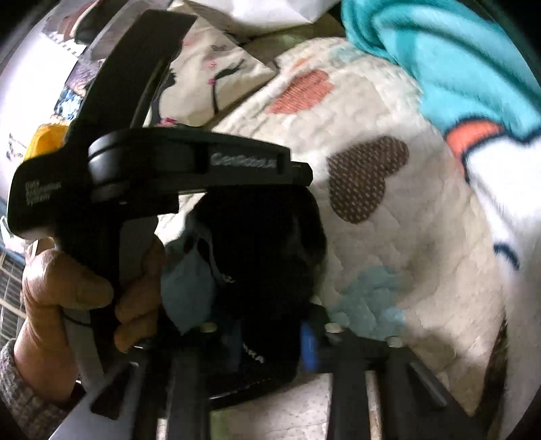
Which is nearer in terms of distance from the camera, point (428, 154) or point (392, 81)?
point (428, 154)

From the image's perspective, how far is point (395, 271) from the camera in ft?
0.358

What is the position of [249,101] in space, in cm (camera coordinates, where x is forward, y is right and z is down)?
(32.4, -3.2, -24.0)

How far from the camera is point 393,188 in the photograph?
127mm

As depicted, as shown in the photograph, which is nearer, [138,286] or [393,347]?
[393,347]

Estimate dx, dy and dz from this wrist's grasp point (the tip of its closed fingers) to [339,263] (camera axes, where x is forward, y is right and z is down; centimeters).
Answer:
(0.6, 4.8, -1.6)

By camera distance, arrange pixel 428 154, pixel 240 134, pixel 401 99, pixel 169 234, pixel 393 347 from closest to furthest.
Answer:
pixel 393 347
pixel 428 154
pixel 401 99
pixel 240 134
pixel 169 234

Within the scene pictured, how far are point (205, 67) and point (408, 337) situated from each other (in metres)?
0.471

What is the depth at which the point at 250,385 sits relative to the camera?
124 millimetres

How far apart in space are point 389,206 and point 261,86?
0.337 meters

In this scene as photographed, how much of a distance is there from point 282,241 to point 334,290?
0.050 metres

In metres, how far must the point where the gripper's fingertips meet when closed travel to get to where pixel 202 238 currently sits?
0.071

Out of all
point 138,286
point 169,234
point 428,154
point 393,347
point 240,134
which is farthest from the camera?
point 169,234

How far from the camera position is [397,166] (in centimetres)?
12.9

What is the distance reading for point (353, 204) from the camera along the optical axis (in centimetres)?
14.4

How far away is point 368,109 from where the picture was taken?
0.160 m

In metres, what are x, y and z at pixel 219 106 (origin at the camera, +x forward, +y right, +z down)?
(0.340, -0.092, -0.245)

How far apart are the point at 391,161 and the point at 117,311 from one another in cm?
20.3

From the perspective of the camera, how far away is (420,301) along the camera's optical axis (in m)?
0.092

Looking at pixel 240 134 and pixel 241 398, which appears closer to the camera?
pixel 241 398

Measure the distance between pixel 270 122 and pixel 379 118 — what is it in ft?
0.485

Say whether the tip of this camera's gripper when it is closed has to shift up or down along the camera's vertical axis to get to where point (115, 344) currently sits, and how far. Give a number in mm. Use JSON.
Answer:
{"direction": "down", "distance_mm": 24}

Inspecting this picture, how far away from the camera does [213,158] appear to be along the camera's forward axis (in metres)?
0.061

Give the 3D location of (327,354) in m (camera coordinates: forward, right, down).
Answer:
(0.065, 0.022, 0.045)

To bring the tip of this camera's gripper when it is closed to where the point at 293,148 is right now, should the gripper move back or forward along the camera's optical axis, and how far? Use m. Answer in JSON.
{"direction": "forward", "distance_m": 0.080}

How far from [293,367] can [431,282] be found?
9.9 centimetres

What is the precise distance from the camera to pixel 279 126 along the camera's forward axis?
23.7 cm
